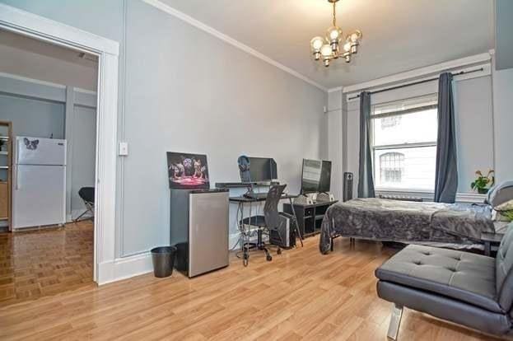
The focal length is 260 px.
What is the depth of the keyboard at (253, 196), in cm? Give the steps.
Edge pixels: (242, 195), (266, 196)
True span ≈ 30.7 cm
Apparent span = √((266 − 242)² + (196 − 195)²) = 24 px
Distance = focal length × true span / apparent span = 260 × 30.7 / 24 = 332.6 cm
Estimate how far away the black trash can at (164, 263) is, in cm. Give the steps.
Edge pixels: (162, 246), (162, 277)
True span ≈ 31.7 cm
Apparent span = 277 − 246 = 31 px
Distance = focal length × true span / apparent span = 260 × 31.7 / 31 = 265.9 cm
